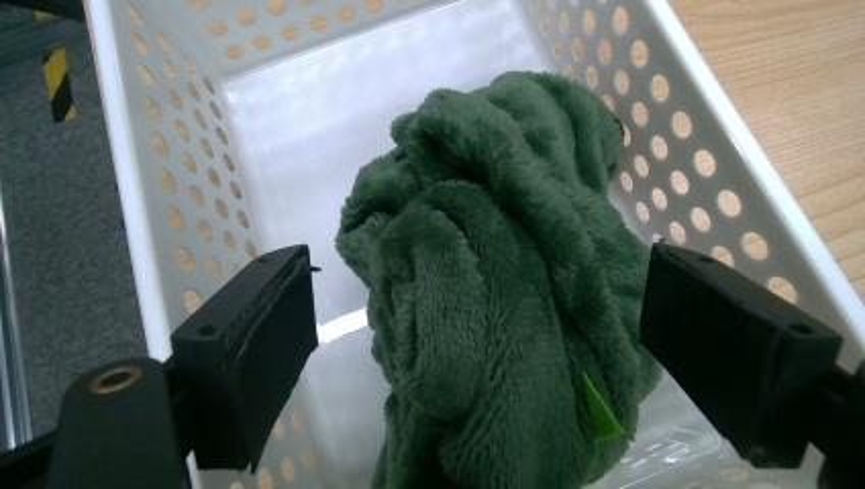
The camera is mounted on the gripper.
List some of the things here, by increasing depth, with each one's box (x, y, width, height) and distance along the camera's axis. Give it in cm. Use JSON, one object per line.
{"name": "green plush cloth", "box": [337, 73, 322, 416], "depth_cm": 10.2}
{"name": "white plastic basket", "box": [88, 0, 777, 489], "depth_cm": 21.1}

